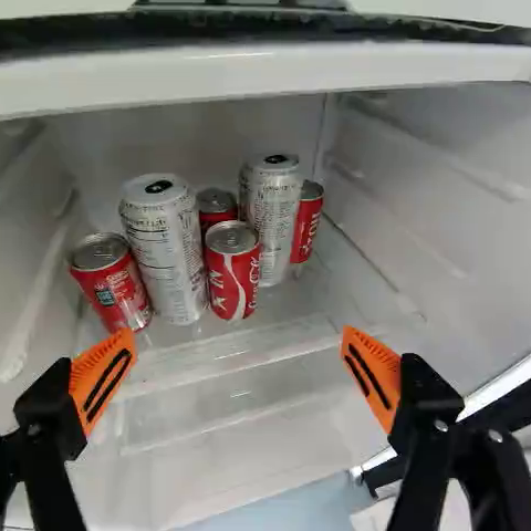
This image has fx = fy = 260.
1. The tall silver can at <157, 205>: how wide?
2.4 in
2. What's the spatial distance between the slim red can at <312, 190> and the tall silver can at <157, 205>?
8.0 in
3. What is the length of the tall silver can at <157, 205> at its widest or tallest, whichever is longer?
6.1 in
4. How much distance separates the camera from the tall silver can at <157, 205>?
8.0 in
